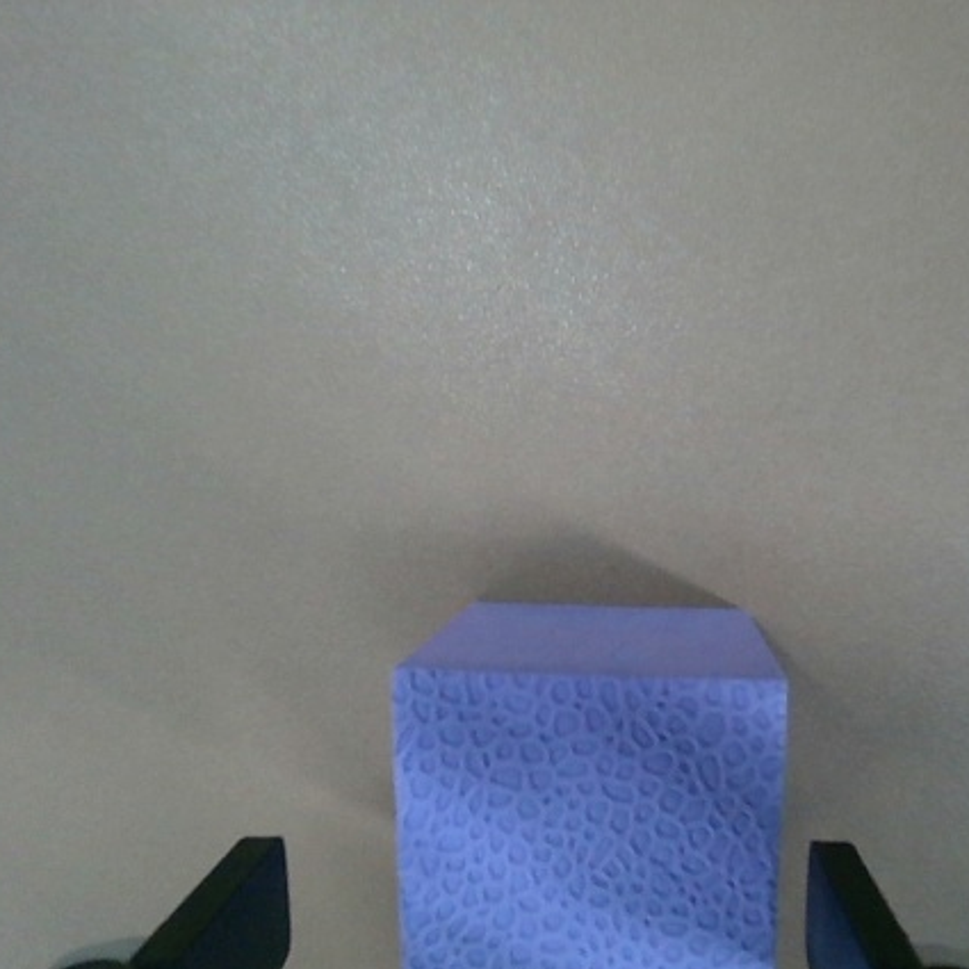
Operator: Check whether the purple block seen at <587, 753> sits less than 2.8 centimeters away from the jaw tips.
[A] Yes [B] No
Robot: [B] No
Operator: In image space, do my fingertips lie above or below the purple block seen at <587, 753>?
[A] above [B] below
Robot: [B] below
